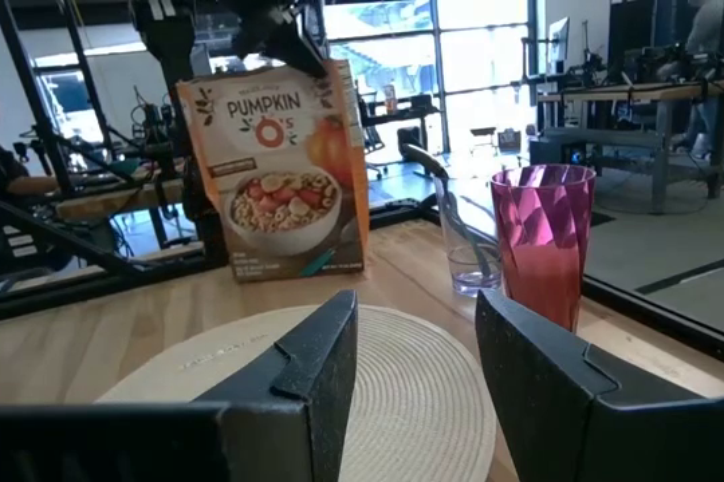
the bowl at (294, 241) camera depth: 62.2 cm
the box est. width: 21.8 cm
